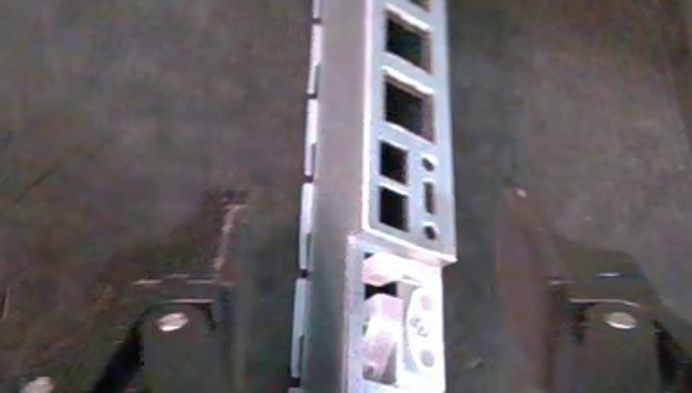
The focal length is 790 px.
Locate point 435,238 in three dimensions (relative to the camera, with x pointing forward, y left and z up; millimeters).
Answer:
(168, -19, -9)

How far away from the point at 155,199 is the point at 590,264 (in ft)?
0.285

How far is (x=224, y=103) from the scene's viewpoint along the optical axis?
7.06 inches

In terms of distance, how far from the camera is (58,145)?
0.153 m

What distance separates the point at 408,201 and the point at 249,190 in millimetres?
36

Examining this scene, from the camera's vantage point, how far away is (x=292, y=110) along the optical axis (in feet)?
0.626

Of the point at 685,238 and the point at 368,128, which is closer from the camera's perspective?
the point at 368,128

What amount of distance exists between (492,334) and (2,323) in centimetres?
12.6

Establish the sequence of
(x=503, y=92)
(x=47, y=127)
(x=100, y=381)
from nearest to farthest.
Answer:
(x=100, y=381) < (x=47, y=127) < (x=503, y=92)

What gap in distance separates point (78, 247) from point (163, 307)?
0.039 m

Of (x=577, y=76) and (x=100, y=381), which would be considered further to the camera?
(x=577, y=76)

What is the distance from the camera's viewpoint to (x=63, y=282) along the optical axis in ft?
0.483

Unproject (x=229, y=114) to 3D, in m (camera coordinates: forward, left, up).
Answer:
(0.179, 0.027, 0.019)

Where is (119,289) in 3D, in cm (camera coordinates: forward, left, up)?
(15.3, 4.4, -1.8)

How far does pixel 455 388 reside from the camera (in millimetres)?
199

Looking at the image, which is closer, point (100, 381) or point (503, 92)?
point (100, 381)

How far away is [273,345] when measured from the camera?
170mm

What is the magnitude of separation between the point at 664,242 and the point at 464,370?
0.111 metres

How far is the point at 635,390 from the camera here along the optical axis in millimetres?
104

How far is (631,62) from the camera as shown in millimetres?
295

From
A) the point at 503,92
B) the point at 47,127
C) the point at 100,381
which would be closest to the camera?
the point at 100,381

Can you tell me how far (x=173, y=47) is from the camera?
17.5cm

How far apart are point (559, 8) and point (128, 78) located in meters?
0.169
